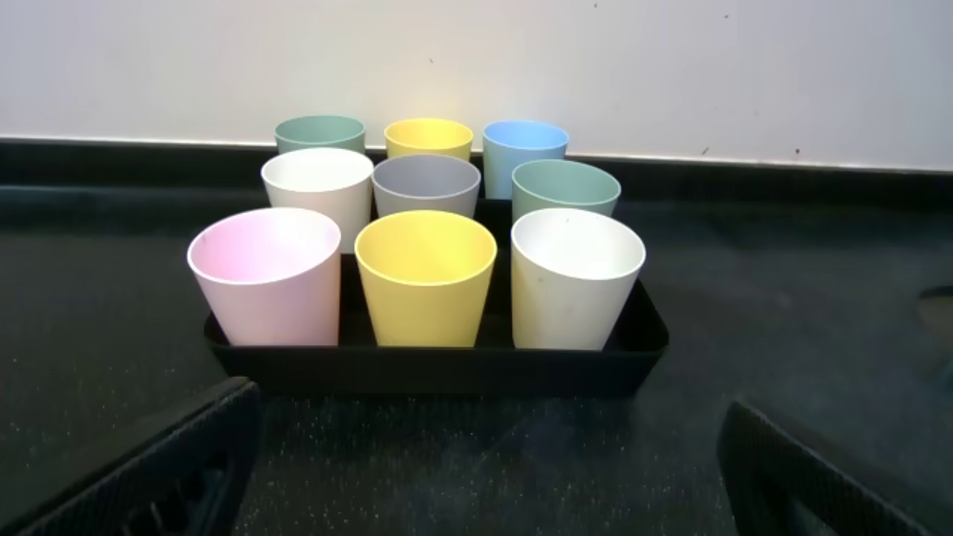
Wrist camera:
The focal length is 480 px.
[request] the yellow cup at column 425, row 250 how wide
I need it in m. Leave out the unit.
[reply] 0.066
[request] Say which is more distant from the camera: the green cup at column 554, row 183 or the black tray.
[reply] green cup
